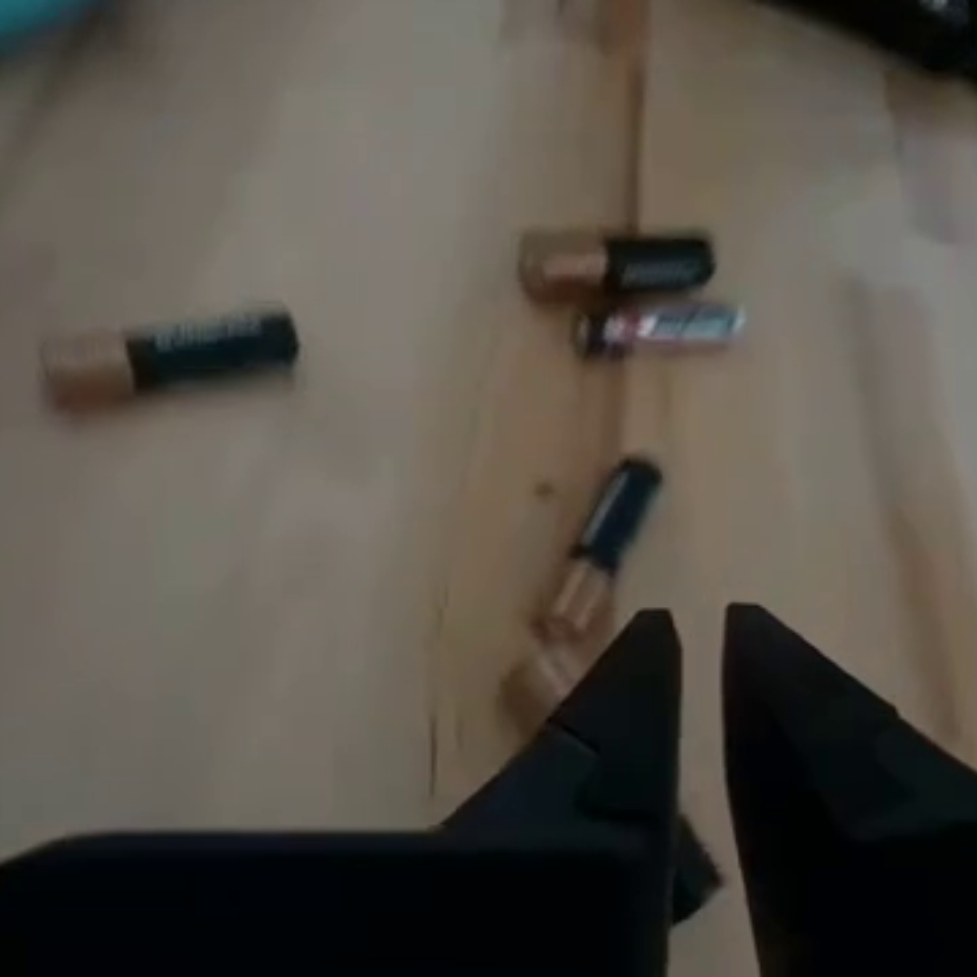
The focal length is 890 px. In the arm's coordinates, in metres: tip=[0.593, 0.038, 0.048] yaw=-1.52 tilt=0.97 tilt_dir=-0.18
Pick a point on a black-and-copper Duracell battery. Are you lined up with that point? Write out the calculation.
Black-and-copper Duracell battery: pixel (107, 367)
Where the gripper would land if it went straight down: (555, 764)
Offset right in the picture: about -0.087 m
Offset up in the picture: about 0.060 m
Picture right, in the arm's axes = (cos(yaw), sin(yaw)) = (cos(-1.52), sin(-1.52)) = (0.051, -0.999)
Picture up, in the arm's axes = (-sin(yaw), cos(yaw)) = (0.999, 0.051)
Move = offset right * picture right + offset up * picture up = -0.087 * (0.051, -0.999) + 0.060 * (0.999, 0.051) = (0.056, 0.090) m
Goal = tip + move = (0.593, 0.038) + (0.056, 0.090) = (0.649, 0.128) m
Length of the move = sqrt(0.056^2 + 0.090^2) = 0.106 m
Lined up (within 0.02 m)? 0.106 >= 0.02, so no
